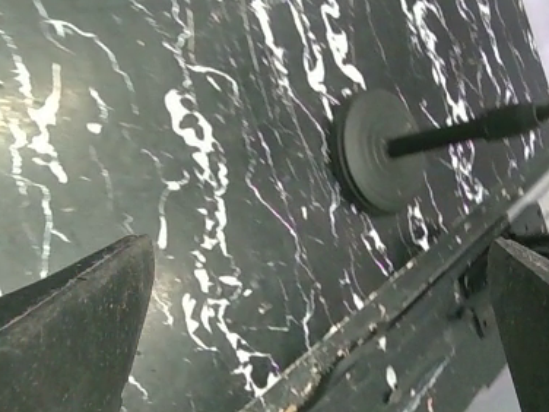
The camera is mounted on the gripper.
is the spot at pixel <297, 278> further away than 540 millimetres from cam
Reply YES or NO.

NO

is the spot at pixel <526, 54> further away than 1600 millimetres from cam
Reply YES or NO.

NO

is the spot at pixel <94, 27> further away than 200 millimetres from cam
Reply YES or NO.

YES

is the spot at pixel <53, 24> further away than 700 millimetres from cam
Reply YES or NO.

NO

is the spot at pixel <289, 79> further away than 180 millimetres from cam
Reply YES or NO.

YES

